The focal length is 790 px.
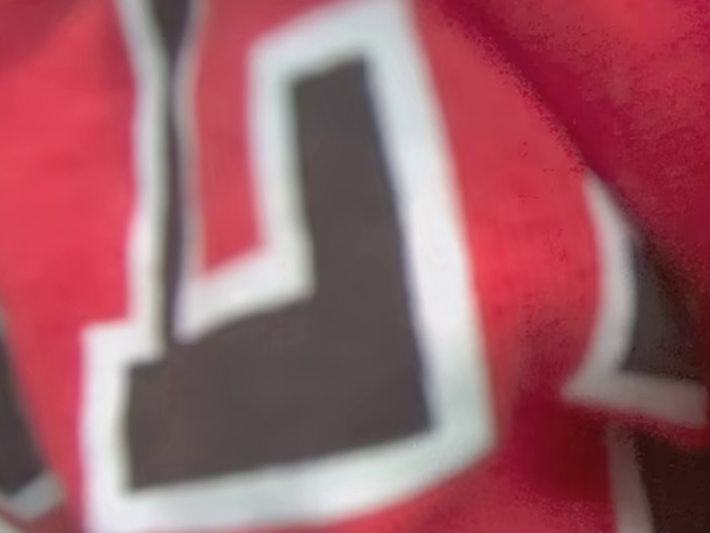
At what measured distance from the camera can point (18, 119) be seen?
6.8 cm

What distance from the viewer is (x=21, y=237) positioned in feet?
0.22

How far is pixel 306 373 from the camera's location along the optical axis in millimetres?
59

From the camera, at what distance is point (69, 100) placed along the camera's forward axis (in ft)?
0.22

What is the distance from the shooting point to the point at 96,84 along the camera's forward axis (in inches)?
2.64
